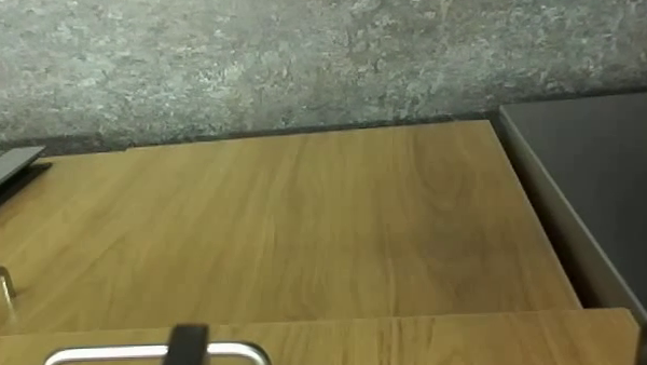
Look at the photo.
pixel (x=459, y=51) range from camera: 1.065 metres
distance between pixel (x=415, y=298) and the floor located at (x=220, y=2): 0.645 metres
pixel (x=107, y=39) z distance from camera: 1.085 metres
the floor located at (x=220, y=2) depth value: 1.062 metres
foreground pick, pixel (x=72, y=193) vs pixel (x=415, y=298): Pixel (x=415, y=298)
pixel (x=88, y=137) camera range: 1.132 metres
sensor-to-pixel (x=108, y=55) distance: 1.093 metres
camera range to pixel (x=335, y=19): 1.061 metres
